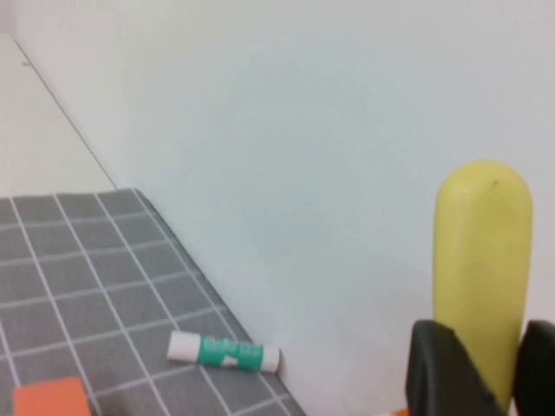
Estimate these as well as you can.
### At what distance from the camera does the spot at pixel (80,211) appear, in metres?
I'd estimate 0.549 m.

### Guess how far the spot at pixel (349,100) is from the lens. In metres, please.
0.340 m from the camera.

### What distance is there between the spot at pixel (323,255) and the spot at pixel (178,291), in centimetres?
About 15.9 cm, straight-line.

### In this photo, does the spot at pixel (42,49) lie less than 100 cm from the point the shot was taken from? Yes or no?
yes

